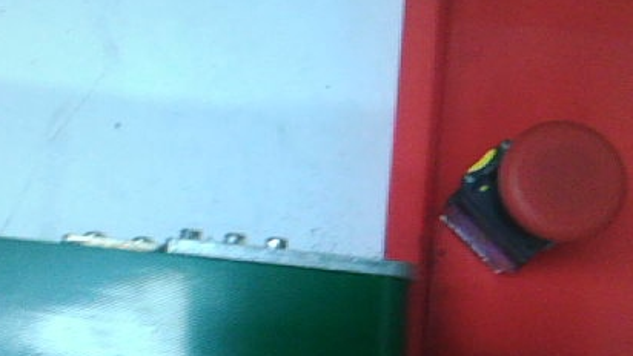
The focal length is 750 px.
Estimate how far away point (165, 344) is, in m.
0.233
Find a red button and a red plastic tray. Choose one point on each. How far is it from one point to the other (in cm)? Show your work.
Red button: at (561, 175), depth ≈ 23.1 cm
Red plastic tray: at (601, 22), depth ≈ 31.6 cm
Offset in the image plane ≈ 8.8 cm
Depth offset = 31.6 - 23.1 = 8.5 cm
Straight-line distance = √(offset in the image plane² + depth offset²) = √(8.8² + 8.5²) = 12.2 cm
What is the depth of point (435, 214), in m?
0.305
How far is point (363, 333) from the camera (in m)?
0.233
